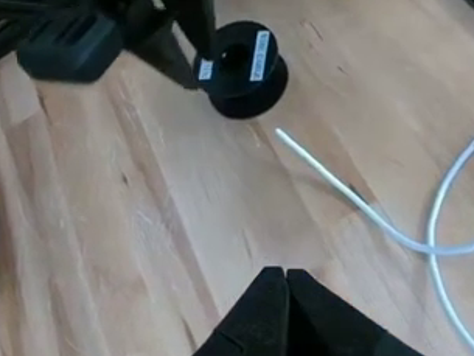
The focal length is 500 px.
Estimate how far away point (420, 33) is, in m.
0.37
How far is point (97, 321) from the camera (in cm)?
37.4
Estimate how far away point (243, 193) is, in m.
0.37
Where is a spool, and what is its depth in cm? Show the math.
Pixel: (240, 78)
Edge pixels: (222, 27), (260, 114)
Apparent size = √((260 − 222)² + (114 − 27)²) = 95 px
Actual size ≈ 7.6 cm
Depth = focal length × actual size / apparent size = 500 × 7.6 / 95 = 40.0 cm
